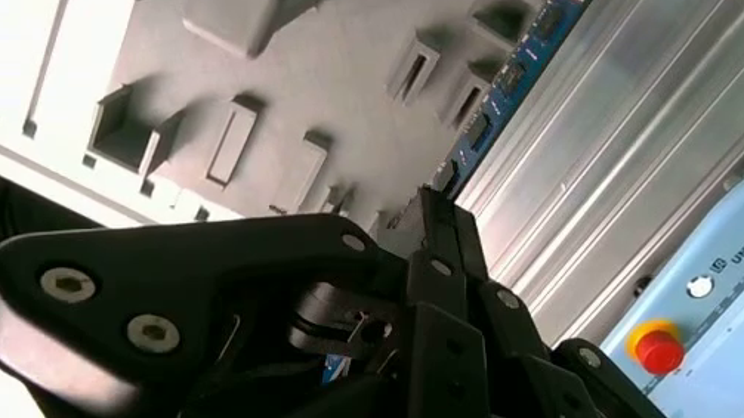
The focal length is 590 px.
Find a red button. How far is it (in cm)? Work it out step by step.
Position in the image: (660, 353)
Edges: (643, 336), (675, 369)
Span in the image = √((675 − 643)² + (369 − 336)²) = 46 px
Physical span ≈ 3.0 cm
Depth = focal length × physical span ÷ span in the image = 590 × 3.0 ÷ 46 = 38.5 cm
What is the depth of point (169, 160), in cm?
37.7
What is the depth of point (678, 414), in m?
0.441
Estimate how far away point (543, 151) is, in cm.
37.6
